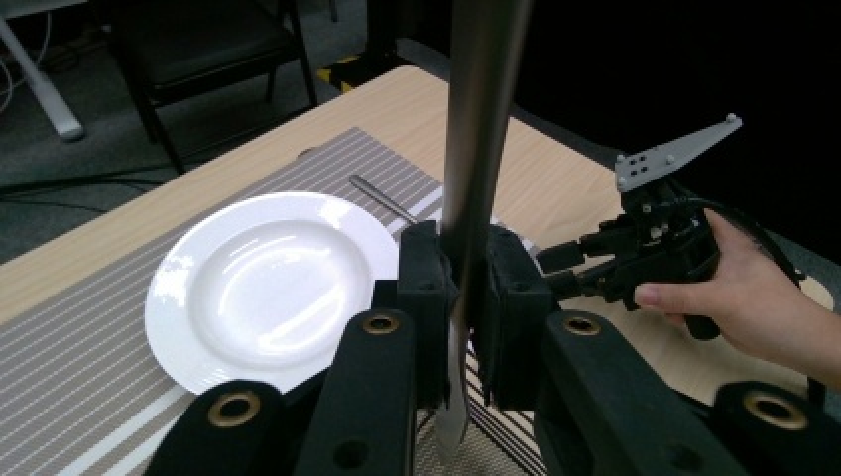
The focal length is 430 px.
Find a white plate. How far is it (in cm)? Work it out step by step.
Position in the image: (260, 288)
Opposite edges: (189, 388), (333, 196)
Apparent span = √((333 - 189)² + (388 - 196)²) = 240 px
Actual span ≈ 20.7 cm
Depth = focal length · actual span / apparent span = 430 · 20.7 / 240 = 37.1 cm
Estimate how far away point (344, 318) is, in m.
0.373
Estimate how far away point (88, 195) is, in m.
1.286
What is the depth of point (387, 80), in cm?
63.2
